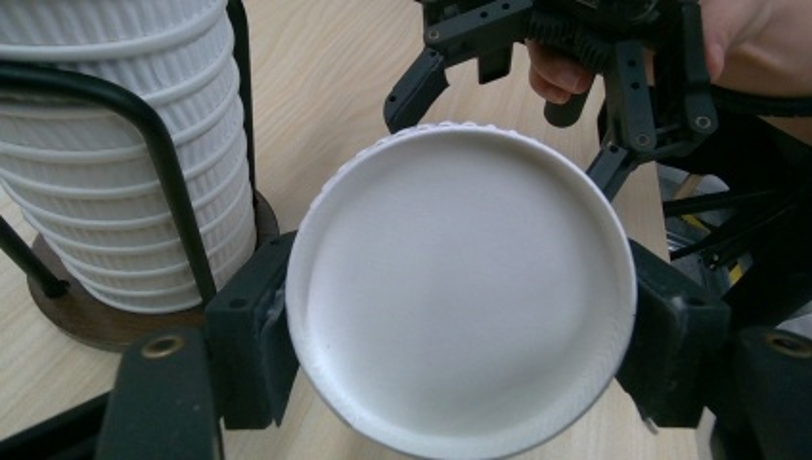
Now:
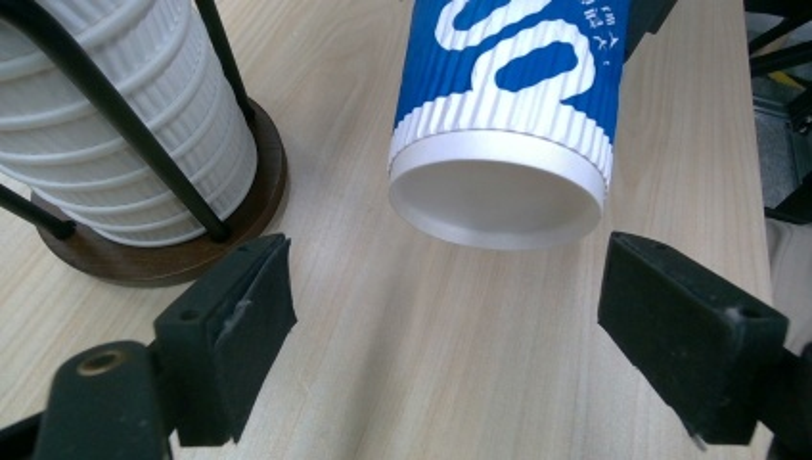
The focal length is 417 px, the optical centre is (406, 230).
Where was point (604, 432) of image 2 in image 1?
out of view
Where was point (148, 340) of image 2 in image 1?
hidden
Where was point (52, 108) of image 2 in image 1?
[123, 185]
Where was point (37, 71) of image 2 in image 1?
[129, 159]
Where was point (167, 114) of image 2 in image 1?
[205, 199]
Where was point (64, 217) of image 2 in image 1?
[62, 274]
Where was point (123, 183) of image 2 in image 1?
[149, 251]
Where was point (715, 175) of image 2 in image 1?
hidden
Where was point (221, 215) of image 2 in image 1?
[217, 290]
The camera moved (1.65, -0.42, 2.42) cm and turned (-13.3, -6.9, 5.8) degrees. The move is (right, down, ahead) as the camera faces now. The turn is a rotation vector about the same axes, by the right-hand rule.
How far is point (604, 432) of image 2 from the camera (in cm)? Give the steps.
In image 1: out of view, so can't triangulate
Depth by eye ≈ 16.4 cm
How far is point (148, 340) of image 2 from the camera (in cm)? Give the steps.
In image 1: hidden, so can't triangulate
Depth by eye ≈ 16.6 cm
